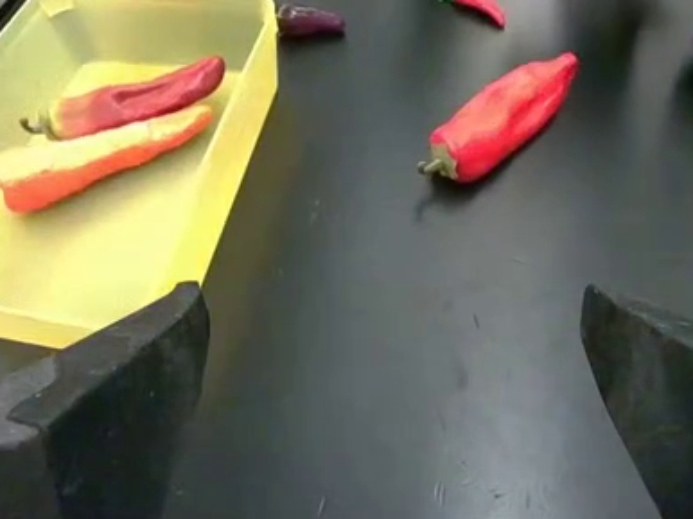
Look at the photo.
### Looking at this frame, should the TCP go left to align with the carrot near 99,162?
Yes.

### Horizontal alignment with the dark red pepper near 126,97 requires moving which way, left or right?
Left.

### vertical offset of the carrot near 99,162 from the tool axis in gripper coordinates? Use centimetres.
4.7cm down.

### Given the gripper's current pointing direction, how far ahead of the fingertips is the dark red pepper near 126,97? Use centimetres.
30.4cm.

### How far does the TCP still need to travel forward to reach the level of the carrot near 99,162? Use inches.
10.6in.

